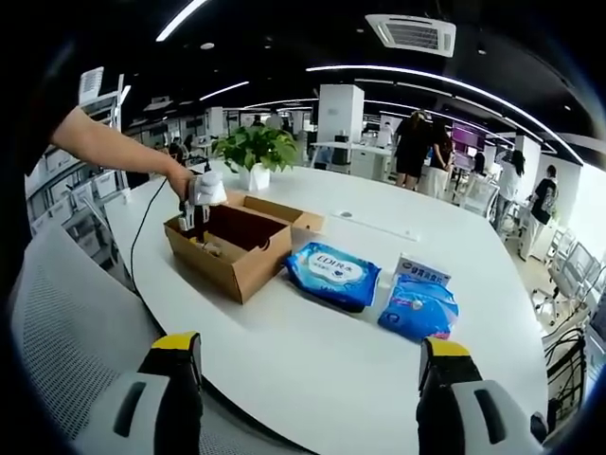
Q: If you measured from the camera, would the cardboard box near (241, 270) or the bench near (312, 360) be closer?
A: The bench.
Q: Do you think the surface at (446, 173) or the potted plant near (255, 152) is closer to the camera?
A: The potted plant near (255, 152).
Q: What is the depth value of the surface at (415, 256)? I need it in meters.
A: 0.480m.
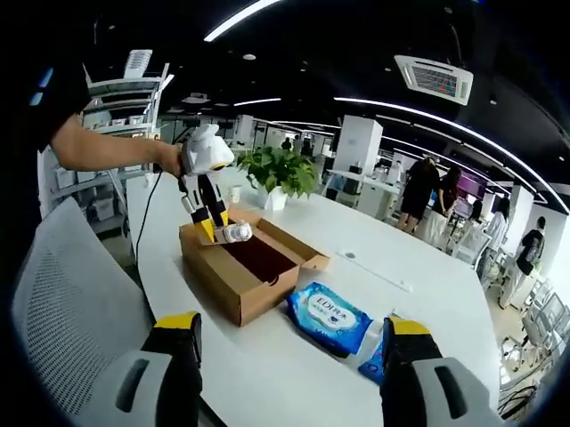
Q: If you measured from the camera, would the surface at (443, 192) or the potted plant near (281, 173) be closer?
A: The potted plant near (281, 173).
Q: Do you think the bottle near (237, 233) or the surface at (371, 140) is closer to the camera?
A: The bottle near (237, 233).
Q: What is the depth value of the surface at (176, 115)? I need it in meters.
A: 4.623m.
